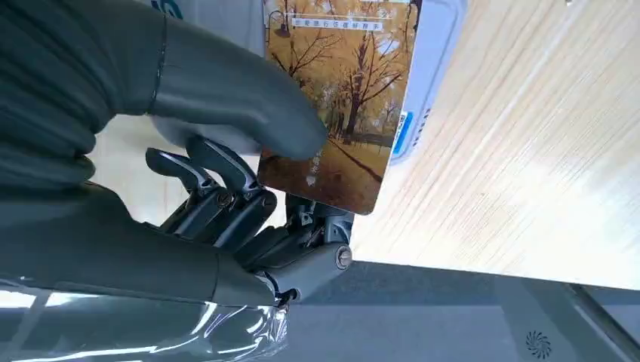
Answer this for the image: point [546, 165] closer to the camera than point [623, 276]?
Yes.
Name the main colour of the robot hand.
Black
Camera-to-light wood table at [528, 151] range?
9.6 inches.
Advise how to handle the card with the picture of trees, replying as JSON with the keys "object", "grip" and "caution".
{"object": "card with a picture of trees", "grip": "pinch it lightly between the thumb and fingers on its flat faces", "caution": "avoid bending it or letting it slip"}
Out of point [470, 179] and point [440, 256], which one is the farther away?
Point [440, 256].
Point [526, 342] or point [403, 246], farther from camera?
Point [526, 342].
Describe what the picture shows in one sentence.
A black robotic hand holds a card printed with an autumn scene of trees, beside a pale wooden surface with a light-coloured plastic item partly hidden behind the card.
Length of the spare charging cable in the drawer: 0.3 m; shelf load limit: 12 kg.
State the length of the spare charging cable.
0.3 m
